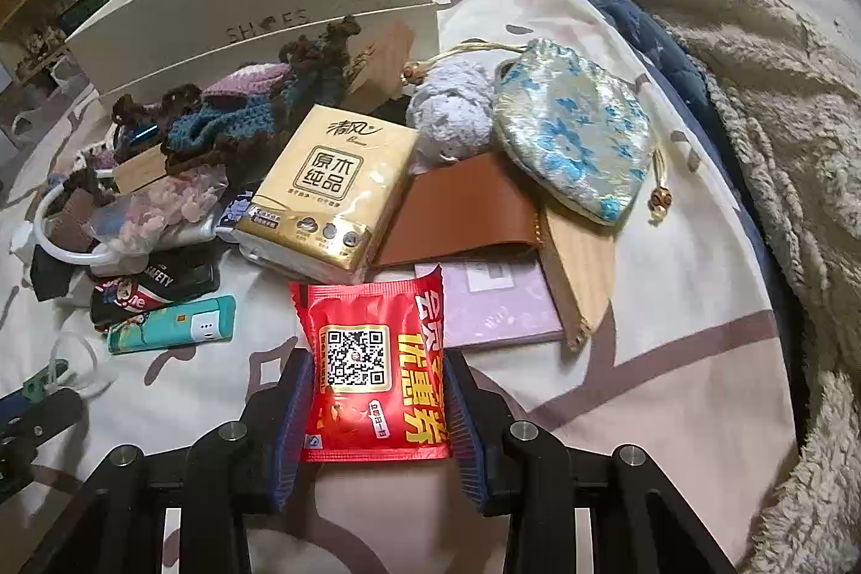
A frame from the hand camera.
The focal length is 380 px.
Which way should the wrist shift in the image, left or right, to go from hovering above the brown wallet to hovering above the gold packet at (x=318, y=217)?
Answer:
left
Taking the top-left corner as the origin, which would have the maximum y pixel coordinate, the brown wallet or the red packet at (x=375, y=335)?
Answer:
the red packet
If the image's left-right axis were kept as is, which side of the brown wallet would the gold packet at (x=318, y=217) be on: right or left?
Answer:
left
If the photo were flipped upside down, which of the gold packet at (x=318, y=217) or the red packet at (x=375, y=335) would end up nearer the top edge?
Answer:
the red packet
